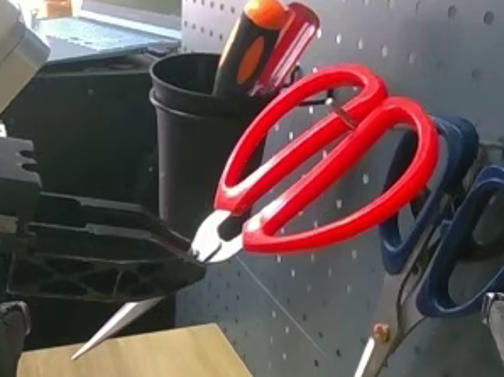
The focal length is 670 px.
**If the red scissors were picked up and set down right beside the black cup, would it have moved mostly away from the camera or toward the camera?**
away from the camera

**Trading the positions of the black cup and the red scissors, which of them, the black cup or the red scissors, moves to the right?**
the black cup

**If the goal is to get the red scissors farther from the photo's vertical midline, should I tap its left or right side?**
left

**Does the black cup fail to be farther from the lens than the red scissors?**
no

